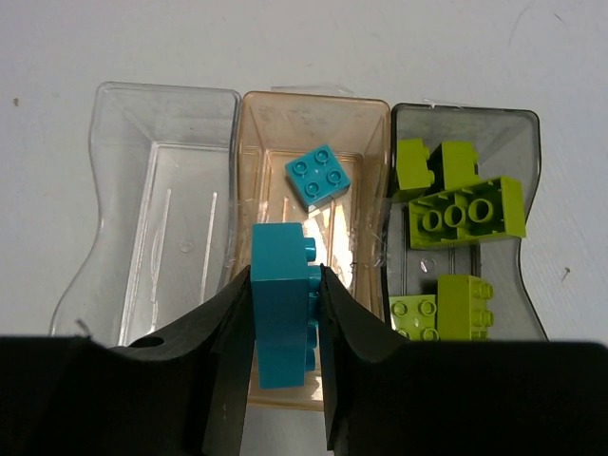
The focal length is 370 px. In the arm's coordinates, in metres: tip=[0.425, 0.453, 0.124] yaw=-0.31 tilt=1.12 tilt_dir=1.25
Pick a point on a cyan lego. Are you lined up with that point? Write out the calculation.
Cyan lego: at (282, 304)
Spot straight below the gripper: (288, 275)
Offset right in the picture ≈ -0.001 m
Offset up in the picture ≈ -0.013 m
Picture right, in the arm's axes = (cos(yaw), sin(yaw)) = (cos(-0.31), sin(-0.31)) = (0.952, -0.305)
Picture up, in the arm's axes = (-sin(yaw), cos(yaw)) = (0.305, 0.952)
Move = offset right × picture right + offset up × picture up = -0.001 × (0.952, -0.305) + (-0.013) × (0.305, 0.952) = (-0.005, -0.012) m
New position = tip + move = (0.425, 0.453) + (-0.005, -0.012) = (0.420, 0.441) m
Distance to move = √((-0.005)² + (-0.012)²) = 0.013 m
Lined up (within 0.02 m)? 0.013 < 0.02, so yes
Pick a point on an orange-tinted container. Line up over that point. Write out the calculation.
Orange-tinted container: at (356, 124)
Spot straight below the gripper: (288, 275)
Offset right in the picture ≈ 0.038 m
Offset up in the picture ≈ 0.096 m
Picture right, in the arm's axes = (cos(yaw), sin(yaw)) = (cos(-0.31), sin(-0.31)) = (0.952, -0.305)
Picture up, in the arm's axes = (-sin(yaw), cos(yaw)) = (0.305, 0.952)
Move = offset right × picture right + offset up × picture up = 0.038 × (0.952, -0.305) + 0.096 × (0.305, 0.952) = (0.065, 0.080) m
New position = tip + move = (0.425, 0.453) + (0.065, 0.080) = (0.490, 0.533) m
Distance to move = √(0.065² + 0.080²) = 0.103 m
Lined up before moving (within 0.02 m)? 0.103 ≥ 0.02, so no
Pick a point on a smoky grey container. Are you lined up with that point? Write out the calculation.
Smoky grey container: at (465, 118)
Spot straight below the gripper: (288, 275)
Offset right in the picture ≈ 0.097 m
Offset up in the picture ≈ 0.092 m
Picture right, in the arm's axes = (cos(yaw), sin(yaw)) = (cos(-0.31), sin(-0.31)) = (0.952, -0.305)
Picture up, in the arm's axes = (-sin(yaw), cos(yaw)) = (0.305, 0.952)
Move = offset right × picture right + offset up × picture up = 0.097 × (0.952, -0.305) + 0.092 × (0.305, 0.952) = (0.120, 0.058) m
New position = tip + move = (0.425, 0.453) + (0.120, 0.058) = (0.545, 0.511) m
Distance to move = √(0.120² + 0.058²) = 0.133 m
Lined up (within 0.02 m)? 0.133 ≥ 0.02, so no
